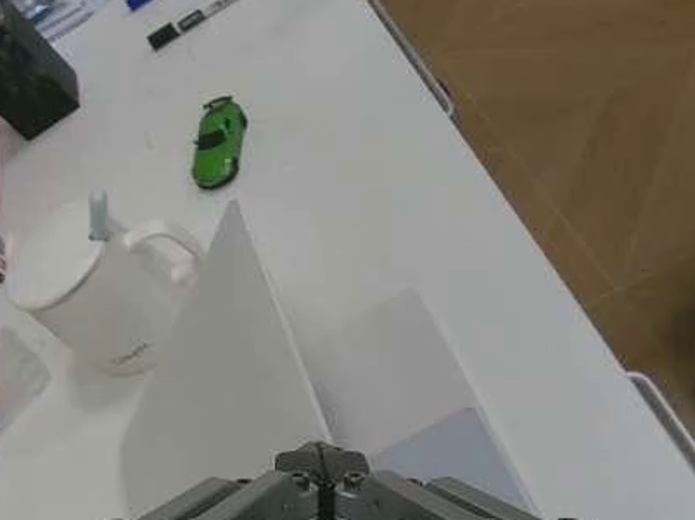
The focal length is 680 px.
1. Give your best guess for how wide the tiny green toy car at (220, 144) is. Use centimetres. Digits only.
3.7
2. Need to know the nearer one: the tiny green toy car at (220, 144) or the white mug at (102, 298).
white mug
